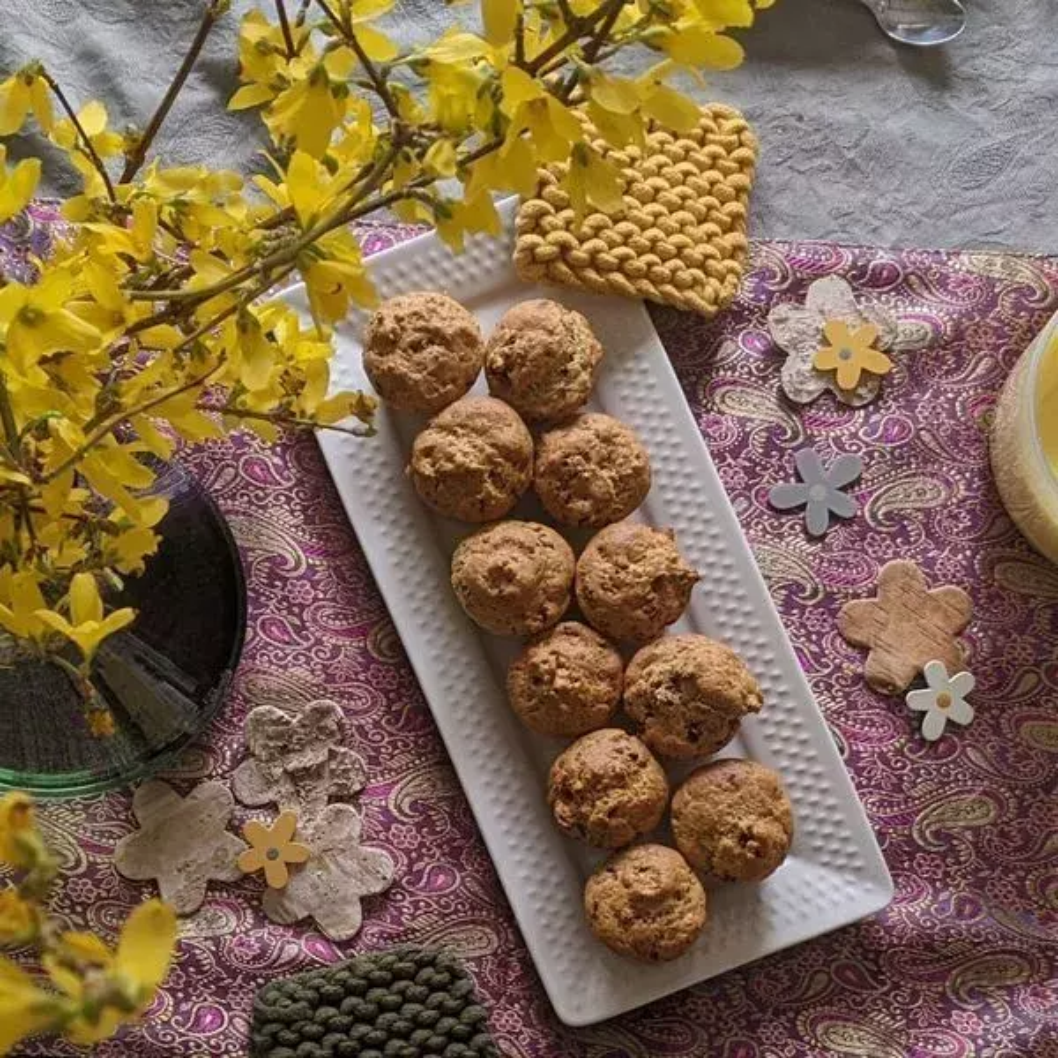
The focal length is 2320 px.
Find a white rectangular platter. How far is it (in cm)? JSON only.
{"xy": [517, 755], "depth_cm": 103.9}
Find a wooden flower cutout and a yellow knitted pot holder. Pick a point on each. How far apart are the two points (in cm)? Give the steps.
Wooden flower cutout: pixel (907, 626), depth ≈ 107.0 cm
Yellow knitted pot holder: pixel (653, 219), depth ≈ 105.6 cm
Gap in the image plane ≈ 22.0 cm
Depth gap = 107.0 − 105.6 = 1.4 cm
Distance = √(gap in the image plane² + depth gap²) = √(22.0² + 1.4²) = 22.0 cm
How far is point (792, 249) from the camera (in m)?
1.095
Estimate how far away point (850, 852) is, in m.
1.042
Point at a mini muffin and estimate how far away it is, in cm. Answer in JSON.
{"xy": [688, 695], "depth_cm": 100.9}
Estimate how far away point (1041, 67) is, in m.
1.121
